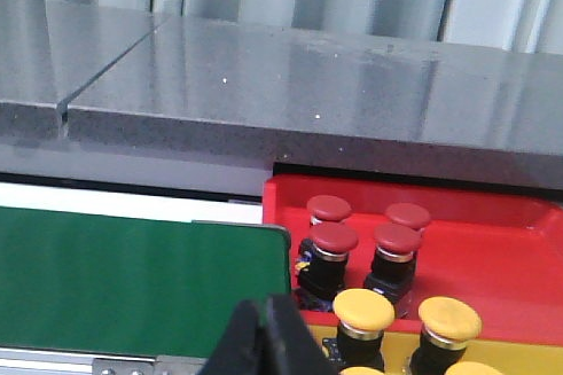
Question: Would you mind estimating how wide the red button at pixel (334, 237) is?
(1) 0.004 meters
(2) 0.035 meters
(3) 0.008 meters
(4) 0.017 meters
Answer: 2

Question: Is the red tray at pixel (509, 255) or the red button at pixel (334, 237) the nearer one?
(1) the red button
(2) the red tray
Answer: 1

